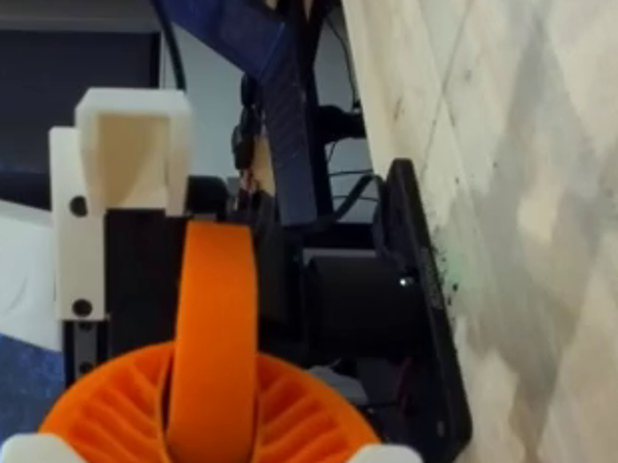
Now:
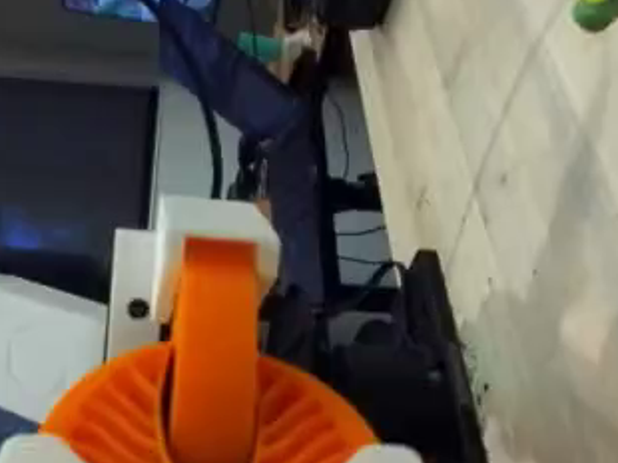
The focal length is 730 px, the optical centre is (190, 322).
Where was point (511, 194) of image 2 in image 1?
[473, 89]
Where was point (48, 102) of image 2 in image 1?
[49, 55]
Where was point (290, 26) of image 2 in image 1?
out of view
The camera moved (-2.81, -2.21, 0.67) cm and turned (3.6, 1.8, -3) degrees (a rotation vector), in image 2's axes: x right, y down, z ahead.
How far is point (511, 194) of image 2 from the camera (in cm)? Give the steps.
Match in image 1: (473, 89)
Lens distortion: small
With the camera's turn undone = (473, 89) rotated by (-3.6, -1.8, 3) degrees = (453, 155)
Parallax in x = 453 - 511 = -58 px
Pixels from centre = 453 - 190 = 263 px
Depth = (focal length · move right - pixels from centre · move ahead) / parallax = (730 · (-2.81) - 263 · 0.67) / (-58) = (-2051.3 - 176.21) / (-58) = -2227.51 / (-58) = 38.4 cm
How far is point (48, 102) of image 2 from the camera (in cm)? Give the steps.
Match in image 1: (49, 55)
Lens distortion: small
With the camera's turn undone = (49, 55) rotated by (-3.6, -1.8, 3) degrees = (41, 97)
Parallax in x = 41 - 48 = -7 px, too small to triangulate
Estimated depth ≈ 279.9 cm
